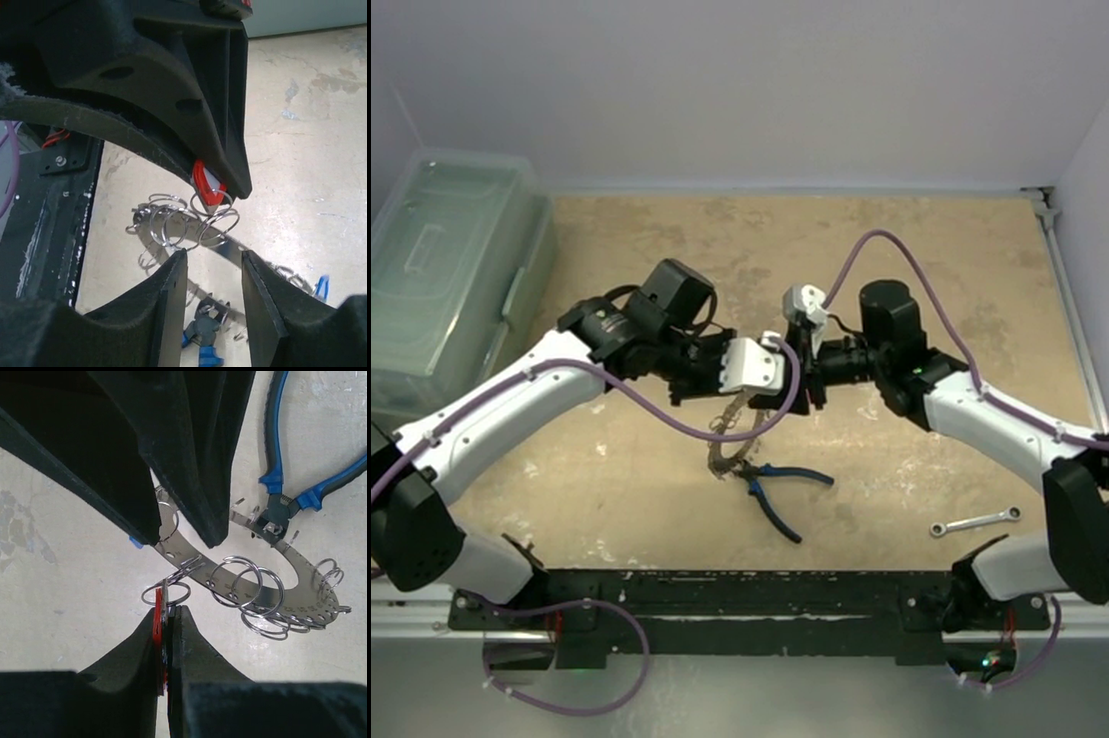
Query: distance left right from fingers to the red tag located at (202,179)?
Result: Laterally, the red tag located at (202,179) lies away from the gripper tips by 0.5 cm to the left.
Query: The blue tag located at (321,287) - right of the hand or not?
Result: Yes
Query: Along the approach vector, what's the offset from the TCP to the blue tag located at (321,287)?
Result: Along the gripper's pointing direction, the blue tag located at (321,287) lies ahead of the fingertips by 5.5 cm.
